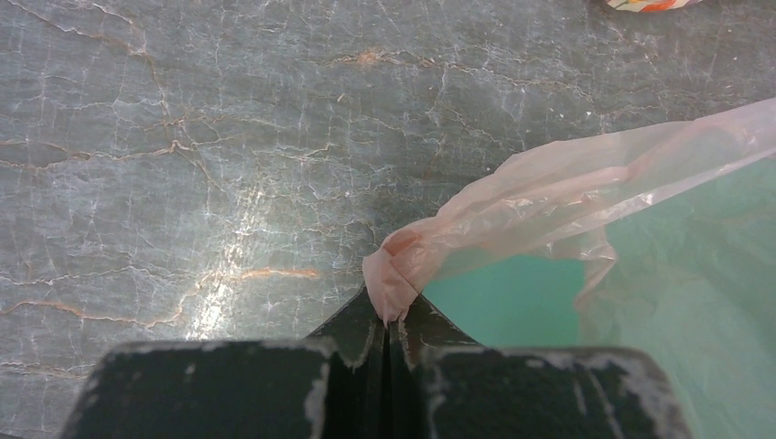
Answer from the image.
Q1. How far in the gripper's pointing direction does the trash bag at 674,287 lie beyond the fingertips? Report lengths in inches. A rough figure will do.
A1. 4 inches

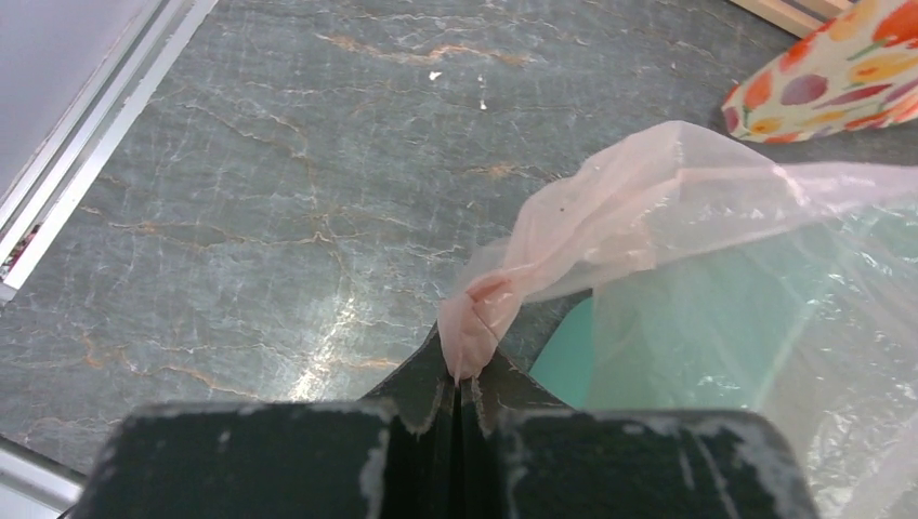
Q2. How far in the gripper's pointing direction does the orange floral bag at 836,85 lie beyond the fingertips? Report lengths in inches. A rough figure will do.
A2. 7 inches

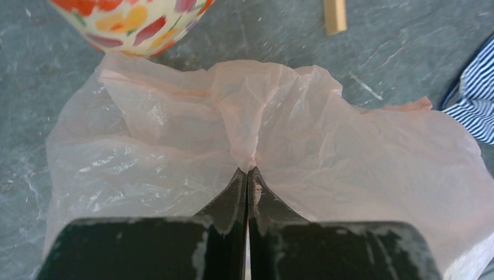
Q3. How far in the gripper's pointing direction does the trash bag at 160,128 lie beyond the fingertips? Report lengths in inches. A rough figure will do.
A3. 2 inches

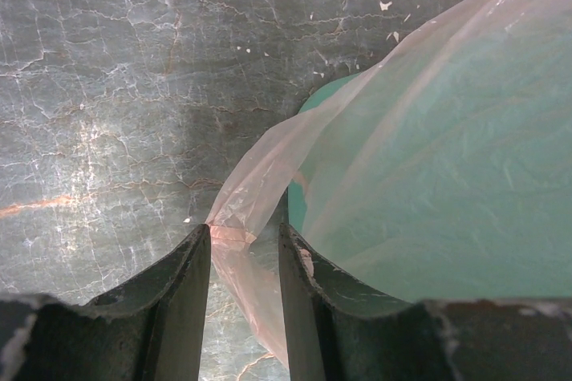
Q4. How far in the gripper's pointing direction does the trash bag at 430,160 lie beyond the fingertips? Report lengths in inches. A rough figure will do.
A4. 4 inches

